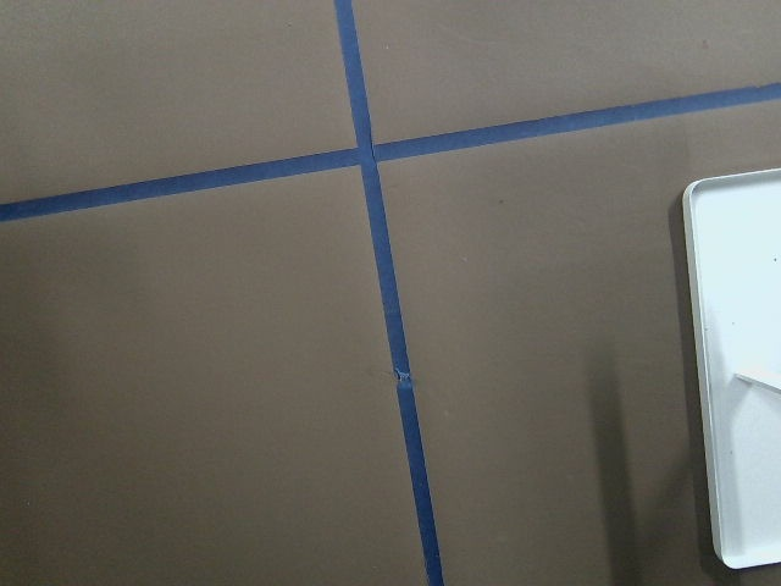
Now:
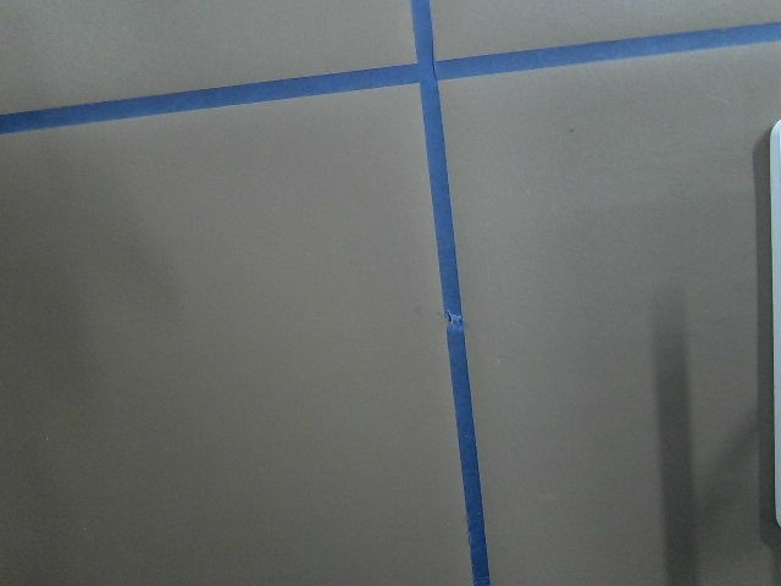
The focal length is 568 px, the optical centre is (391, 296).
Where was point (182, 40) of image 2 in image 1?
[143, 135]
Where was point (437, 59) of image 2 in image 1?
[375, 143]
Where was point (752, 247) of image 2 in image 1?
[673, 299]
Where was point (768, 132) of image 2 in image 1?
[680, 195]
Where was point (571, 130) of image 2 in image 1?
[500, 201]
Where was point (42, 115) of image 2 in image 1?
[17, 207]
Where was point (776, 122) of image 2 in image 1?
[687, 186]
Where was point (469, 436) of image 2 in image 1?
[422, 485]
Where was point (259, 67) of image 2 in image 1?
[213, 157]
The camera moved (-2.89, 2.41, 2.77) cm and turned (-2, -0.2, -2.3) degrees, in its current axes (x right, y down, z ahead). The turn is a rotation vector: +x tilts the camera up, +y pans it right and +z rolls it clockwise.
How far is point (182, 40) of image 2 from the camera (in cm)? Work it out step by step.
In image 1: (143, 135)
Lens distortion: small
Without the rotation = (143, 135) rotated by (2, 0.2, 2.3) degrees = (150, 104)
Disparity in y = 104 − 40 = 64 px
Pixels from centre = 104 − 296 = -192 px
Depth = (focal length × move down − pixels from centre × move ahead) ÷ disparity = (568 × 2.41 − (-192) × 2.77) ÷ 64 = (1368.88 − (-531.84)) ÷ 64 = 1900.72 ÷ 64 = 29.7 cm
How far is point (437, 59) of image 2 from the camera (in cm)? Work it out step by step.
In image 1: (375, 143)
Lens distortion: small
Without the rotation = (375, 143) rotated by (2, 0.2, 2.3) degrees = (383, 121)
Disparity in y = 121 − 59 = 62 px
Pixels from centre = 121 − 296 = -175 px
Depth = (focal length × move down − pixels from centre × move ahead) ÷ disparity = (568 × 2.41 − (-175) × 2.77) ÷ 62 = (1368.88 − (-484.75)) ÷ 62 = 1853.63 ÷ 62 = 29.9 cm
